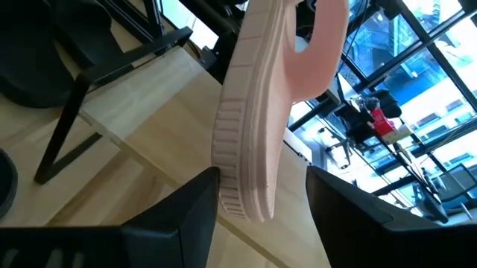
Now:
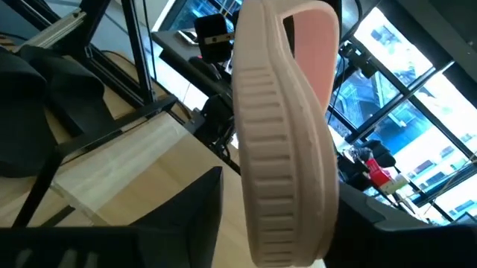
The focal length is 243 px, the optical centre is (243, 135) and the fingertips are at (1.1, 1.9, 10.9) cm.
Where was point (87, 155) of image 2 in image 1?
[108, 86]
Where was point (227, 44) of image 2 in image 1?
out of view
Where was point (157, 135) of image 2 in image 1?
[174, 70]
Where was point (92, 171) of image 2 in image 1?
[116, 101]
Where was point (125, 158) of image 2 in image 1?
[145, 90]
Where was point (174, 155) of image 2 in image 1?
[190, 90]
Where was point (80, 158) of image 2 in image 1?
[102, 88]
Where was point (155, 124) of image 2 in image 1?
[170, 59]
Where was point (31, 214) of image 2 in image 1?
[63, 140]
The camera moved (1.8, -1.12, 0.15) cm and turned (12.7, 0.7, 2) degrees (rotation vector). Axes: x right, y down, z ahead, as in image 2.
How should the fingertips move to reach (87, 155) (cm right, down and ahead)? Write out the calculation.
In image 1: (108, 86)
Lens distortion: small
Corrected for the turn = (108, 86) rotated by (-12.7, -0.7, -2) degrees = (106, 145)
Shift in x = 106 - 87 = 19 px
Pixels from centre = 106 - 243 = -137 px
Depth = (focal length * move right - pixels from centre * move ahead) / shift = (243 * 1.8 - (-137) * 0.15) / 19 = (437.4 - (-20.55)) / 19 = 457.95 / 19 = 24.1 cm
Right of the camera: about -15.6 cm
Down from the camera: about 2.1 cm
Offset = (right, down, depth) - fingertips = (-15.6, 2.1, 24.1) - (1.1, 1.9, 10.9) = (-16.7, 0.2, 13.2) cm
Between the fingers? no
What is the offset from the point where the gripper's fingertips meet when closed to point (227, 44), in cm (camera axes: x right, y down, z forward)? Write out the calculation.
In image 1: out of view, so can't triangulate
Depth: about 32.8 cm
Right of the camera = (x - centre x) * depth / focal length = (227 - 243) * 32.8 / 243 = -2.2 cm
Down from the camera = (y - centre y) * depth / focal length = (44 - 135) * 32.8 / 243 = -12.3 cm
Offset = (right, down, depth) - fingertips = (-2.2, -12.3, 32.8) - (1.1, 1.9, 10.9) = (-3.3, -14.2, 21.9) cm
Between the fingers? no
